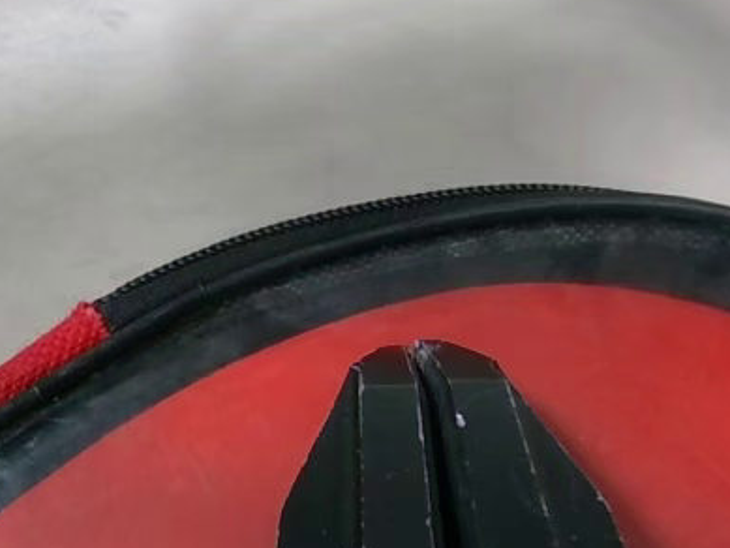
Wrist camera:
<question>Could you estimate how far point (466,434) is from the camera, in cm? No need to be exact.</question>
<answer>7 centimeters</answer>
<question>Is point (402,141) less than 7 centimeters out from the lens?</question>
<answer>No</answer>
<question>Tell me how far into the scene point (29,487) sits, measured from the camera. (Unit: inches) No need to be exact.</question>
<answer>4 inches</answer>
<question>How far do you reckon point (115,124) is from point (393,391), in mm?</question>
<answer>100 millimeters</answer>
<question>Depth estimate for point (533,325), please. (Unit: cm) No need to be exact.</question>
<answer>11 centimeters</answer>
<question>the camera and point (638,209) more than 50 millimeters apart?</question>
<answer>Yes</answer>
